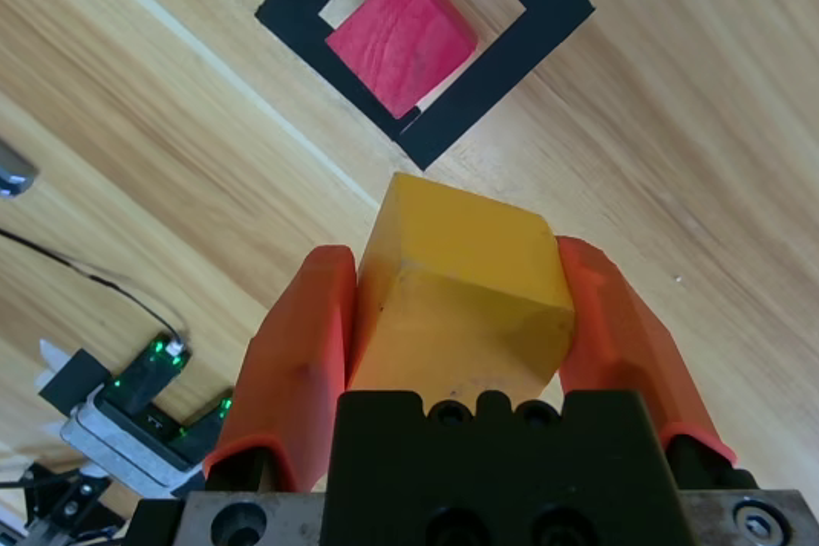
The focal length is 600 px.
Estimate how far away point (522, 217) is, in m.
0.14
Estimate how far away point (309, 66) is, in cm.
26.8
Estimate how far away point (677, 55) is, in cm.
24.8
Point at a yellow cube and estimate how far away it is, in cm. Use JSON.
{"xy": [464, 302], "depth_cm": 11.8}
